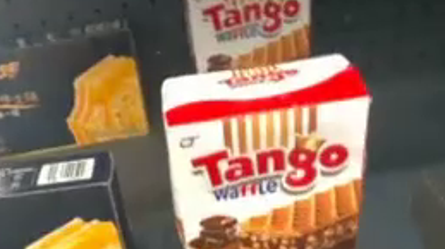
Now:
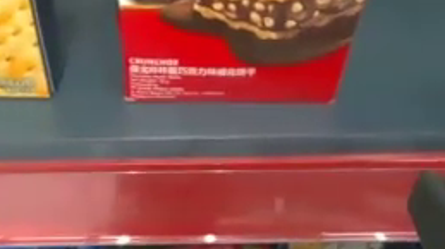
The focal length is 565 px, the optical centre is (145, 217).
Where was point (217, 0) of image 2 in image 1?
[255, 242]
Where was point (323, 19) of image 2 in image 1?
[331, 243]
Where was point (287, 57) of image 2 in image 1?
out of view
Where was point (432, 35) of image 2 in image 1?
[416, 225]
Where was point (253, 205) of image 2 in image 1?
out of view
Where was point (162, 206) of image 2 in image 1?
out of view
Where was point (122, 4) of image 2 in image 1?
out of view
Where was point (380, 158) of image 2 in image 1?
out of view
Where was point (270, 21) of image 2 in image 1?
out of view
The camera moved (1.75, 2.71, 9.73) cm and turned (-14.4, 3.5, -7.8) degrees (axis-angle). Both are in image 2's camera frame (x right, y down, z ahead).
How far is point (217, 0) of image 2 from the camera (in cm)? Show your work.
Same point in image 1: (255, 242)
Lens distortion: small
Corrected for the turn = (255, 242) rotated by (14.4, -3.5, 7.8) degrees = (226, 112)
Disparity in y = 112 - 0 = 112 px
Pixels from centre = 112 - 217 = -105 px
Depth = (focal length * move down - pixels from centre * move ahead) / disparity = (565 * 2.71 - (-105) * 9.73) / 112 = (1531.15 - (-1021.65)) / 112 = 2552.8 / 112 = 22.8 cm
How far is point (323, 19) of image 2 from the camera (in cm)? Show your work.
Same point in image 1: (331, 243)
Lens distortion: small
Corrected for the turn = (331, 243) rotated by (14.4, -3.5, 7.8) degrees = (300, 123)
Disparity in y = 123 - 19 = 104 px
Pixels from centre = 123 - 217 = -94 px
Depth = (focal length * move down - pixels from centre * move ahead) / disparity = (565 * 2.71 - (-94) * 9.73) / 104 = (1531.15 - (-914.62)) / 104 = 2445.77 / 104 = 23.5 cm
